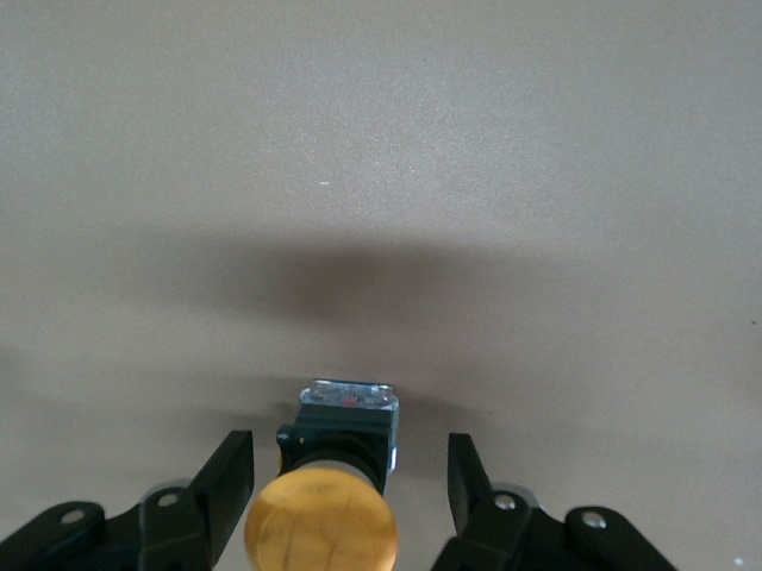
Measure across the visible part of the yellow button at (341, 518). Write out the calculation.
Real span: about 3.6 cm
Endpoints: (247, 518), (393, 518)
Apparent span = 393 - 247 = 146 px
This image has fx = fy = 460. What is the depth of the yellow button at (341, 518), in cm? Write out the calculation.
Depth = focal length * real span / apparent span = 460 * 3.6 / 146 = 11.3 cm
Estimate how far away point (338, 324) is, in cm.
18.5
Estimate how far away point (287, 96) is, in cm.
17.2
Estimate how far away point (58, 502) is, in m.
0.197
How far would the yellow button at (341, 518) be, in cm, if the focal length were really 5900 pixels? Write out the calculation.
Depth = focal length * real span / apparent span = 5900 * 3.6 / 146 = 145.5 cm
